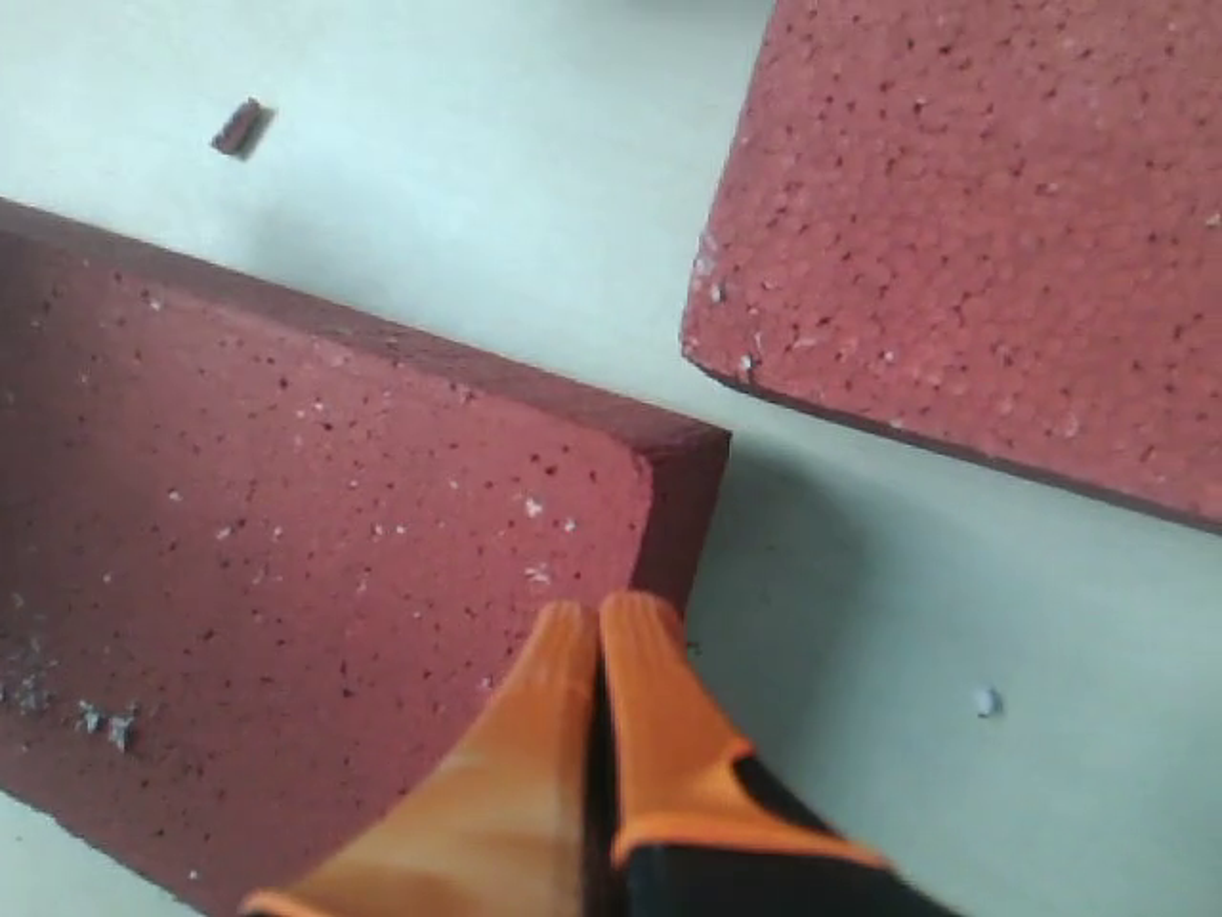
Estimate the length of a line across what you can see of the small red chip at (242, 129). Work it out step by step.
True span ≈ 1.6 cm
Edge pixels: (227, 153), (260, 103)
Apparent span = √((260 - 227)² + (153 - 103)²) = 60 px
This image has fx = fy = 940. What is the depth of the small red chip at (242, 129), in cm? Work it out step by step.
Distance = focal length × true span / apparent span = 940 × 1.6 / 60 = 25.1 cm
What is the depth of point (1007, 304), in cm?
15.3
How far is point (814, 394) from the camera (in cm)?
16.2
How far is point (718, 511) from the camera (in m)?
0.216
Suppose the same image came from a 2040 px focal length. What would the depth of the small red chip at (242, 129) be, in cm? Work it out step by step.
Distance = focal length × true span / apparent span = 2040 × 1.6 / 60 = 54.4 cm
